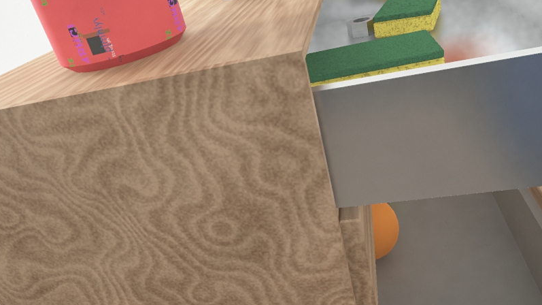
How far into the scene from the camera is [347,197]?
244mm

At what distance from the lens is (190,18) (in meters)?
0.380

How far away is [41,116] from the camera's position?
0.777 ft

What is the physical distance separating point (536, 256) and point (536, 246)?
0.012 m

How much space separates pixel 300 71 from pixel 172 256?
0.459 feet

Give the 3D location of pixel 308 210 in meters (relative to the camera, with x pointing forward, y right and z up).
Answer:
(0.239, 0.020, -0.031)

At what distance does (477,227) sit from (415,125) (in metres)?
0.309

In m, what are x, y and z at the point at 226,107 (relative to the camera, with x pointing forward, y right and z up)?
(0.218, -0.022, 0.022)

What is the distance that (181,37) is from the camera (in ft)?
1.007

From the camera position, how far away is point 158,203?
0.253 meters

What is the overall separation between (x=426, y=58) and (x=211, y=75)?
0.203 meters

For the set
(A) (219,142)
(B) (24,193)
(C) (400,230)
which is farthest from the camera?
(C) (400,230)

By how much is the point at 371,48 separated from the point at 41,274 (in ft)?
1.010

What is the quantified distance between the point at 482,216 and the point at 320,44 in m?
0.274

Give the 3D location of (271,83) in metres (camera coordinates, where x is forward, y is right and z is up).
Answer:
(0.208, 0.000, 0.032)

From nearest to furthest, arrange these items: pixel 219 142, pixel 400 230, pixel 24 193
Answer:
pixel 219 142 < pixel 24 193 < pixel 400 230

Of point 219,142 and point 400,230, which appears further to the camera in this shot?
point 400,230

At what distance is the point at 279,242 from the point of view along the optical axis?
0.252m

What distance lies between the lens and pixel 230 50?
0.235 meters

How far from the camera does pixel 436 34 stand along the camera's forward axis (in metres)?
0.483

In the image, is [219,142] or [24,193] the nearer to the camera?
[219,142]

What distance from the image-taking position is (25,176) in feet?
0.848
